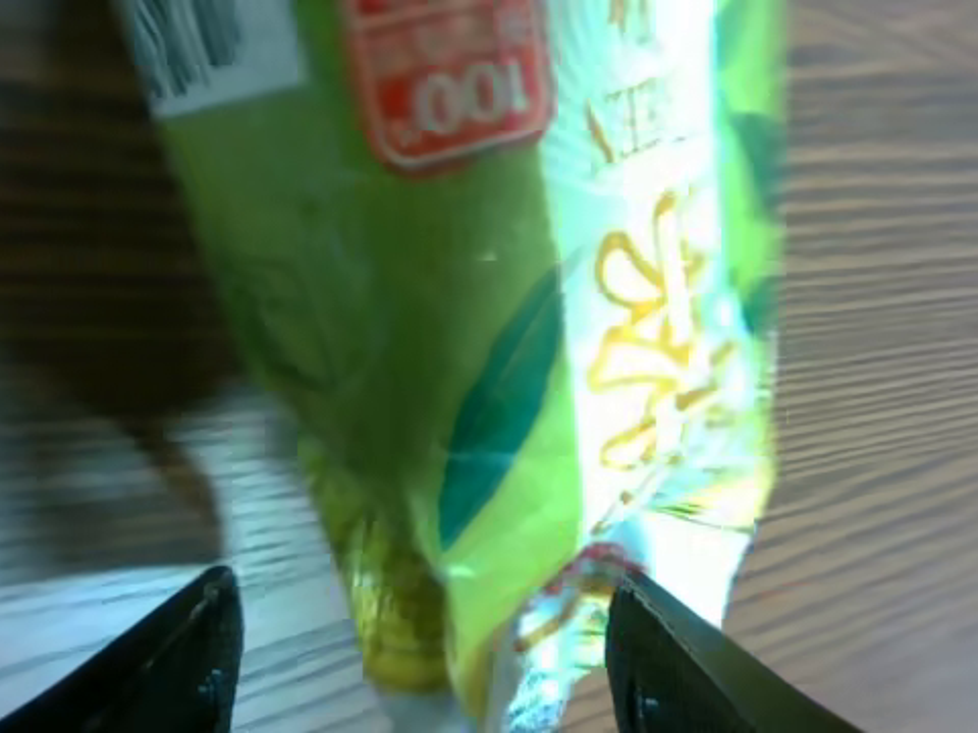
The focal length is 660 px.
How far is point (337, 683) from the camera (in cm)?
12.3
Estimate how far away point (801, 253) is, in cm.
13.4
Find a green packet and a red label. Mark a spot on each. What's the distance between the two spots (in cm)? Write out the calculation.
Green packet: pixel (475, 170), depth ≈ 5.7 cm
Red label: pixel (424, 102), depth ≈ 5.5 cm
Difference in the image plane ≈ 0.7 cm
Depth difference = 5.7 − 5.5 = 0.2 cm
Distance = √(difference in the image plane² + depth difference²) = √(0.7² + 0.2²) = 0.7 cm
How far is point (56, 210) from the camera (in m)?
0.079
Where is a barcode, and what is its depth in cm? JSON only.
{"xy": [221, 47], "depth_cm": 5.9}
